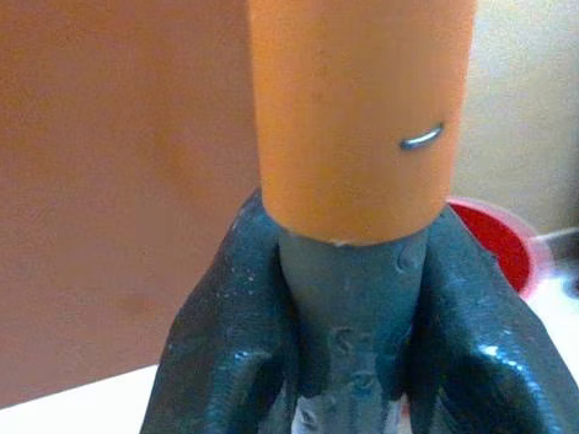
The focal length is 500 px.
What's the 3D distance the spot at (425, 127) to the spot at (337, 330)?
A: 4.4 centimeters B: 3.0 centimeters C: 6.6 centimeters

B

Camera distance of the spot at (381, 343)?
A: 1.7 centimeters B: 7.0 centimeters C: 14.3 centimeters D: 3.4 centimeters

B

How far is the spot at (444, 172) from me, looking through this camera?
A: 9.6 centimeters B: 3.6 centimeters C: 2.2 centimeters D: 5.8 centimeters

D

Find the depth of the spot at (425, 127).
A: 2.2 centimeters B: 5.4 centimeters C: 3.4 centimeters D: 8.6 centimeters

B

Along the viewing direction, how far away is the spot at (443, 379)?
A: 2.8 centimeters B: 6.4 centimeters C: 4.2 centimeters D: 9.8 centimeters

B

